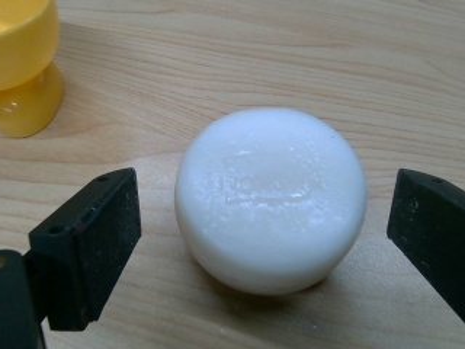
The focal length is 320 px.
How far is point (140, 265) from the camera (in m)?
0.125
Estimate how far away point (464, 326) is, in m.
0.116
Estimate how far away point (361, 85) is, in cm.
17.4
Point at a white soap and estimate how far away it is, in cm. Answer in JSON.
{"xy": [271, 192], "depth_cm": 9.9}
